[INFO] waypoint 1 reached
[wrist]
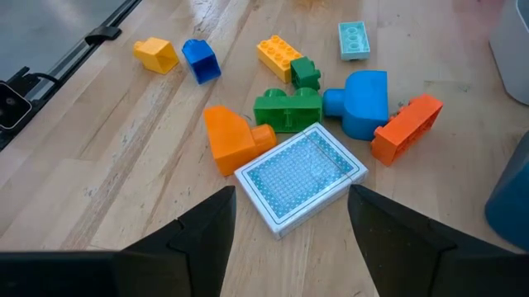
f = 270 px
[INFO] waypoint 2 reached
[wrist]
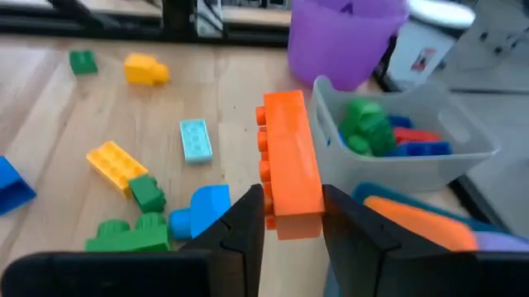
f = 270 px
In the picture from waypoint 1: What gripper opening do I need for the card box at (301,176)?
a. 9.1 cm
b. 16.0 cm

a

